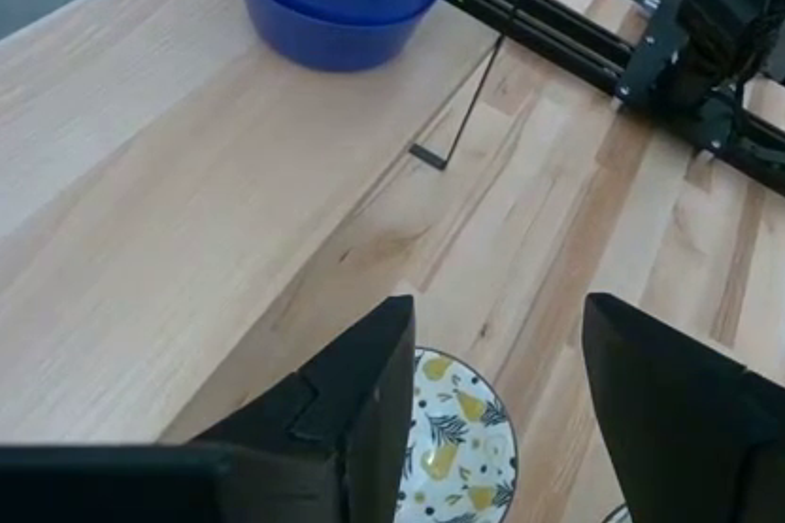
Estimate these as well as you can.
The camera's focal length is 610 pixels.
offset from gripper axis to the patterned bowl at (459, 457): Left by 5 millimeters and down by 217 millimeters.
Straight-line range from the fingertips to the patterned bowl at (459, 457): 304 millimeters.
